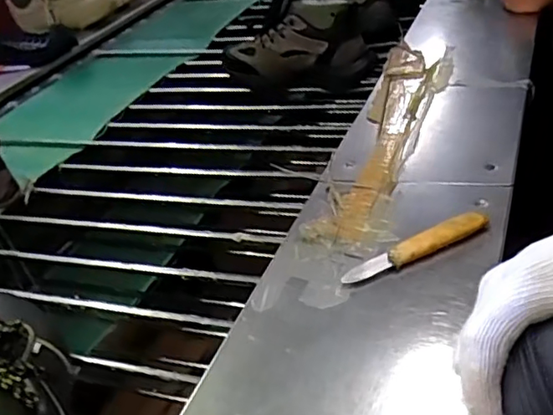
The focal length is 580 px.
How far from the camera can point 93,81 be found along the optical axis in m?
1.284

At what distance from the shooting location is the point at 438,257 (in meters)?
0.547

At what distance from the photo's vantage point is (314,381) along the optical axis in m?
0.468

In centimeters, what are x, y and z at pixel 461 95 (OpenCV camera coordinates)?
(27.5, -16.5, 82.8)

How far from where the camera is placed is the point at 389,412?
41.9 cm

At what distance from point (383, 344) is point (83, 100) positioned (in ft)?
3.084

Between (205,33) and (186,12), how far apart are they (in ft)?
0.551

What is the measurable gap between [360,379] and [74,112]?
0.923m

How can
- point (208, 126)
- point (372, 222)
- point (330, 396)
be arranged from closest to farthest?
point (330, 396) → point (372, 222) → point (208, 126)

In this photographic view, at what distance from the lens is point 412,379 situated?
0.433 metres

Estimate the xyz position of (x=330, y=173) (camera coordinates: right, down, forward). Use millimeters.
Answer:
(71, -42, 722)

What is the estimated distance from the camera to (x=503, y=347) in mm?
271

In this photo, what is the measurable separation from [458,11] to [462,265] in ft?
2.483

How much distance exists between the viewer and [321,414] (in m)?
0.439

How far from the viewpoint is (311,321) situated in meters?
0.526

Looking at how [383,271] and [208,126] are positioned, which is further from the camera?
[208,126]

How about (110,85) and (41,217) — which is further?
(110,85)

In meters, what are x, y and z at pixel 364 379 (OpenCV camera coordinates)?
(0.072, 0.139, 0.455)

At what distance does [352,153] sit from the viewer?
29.40 inches

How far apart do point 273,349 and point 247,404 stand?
0.058 metres

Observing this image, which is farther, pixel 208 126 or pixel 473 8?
pixel 473 8

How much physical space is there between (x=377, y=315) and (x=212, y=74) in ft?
2.648

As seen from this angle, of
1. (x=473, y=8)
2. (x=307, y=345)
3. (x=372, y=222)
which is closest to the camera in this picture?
(x=307, y=345)
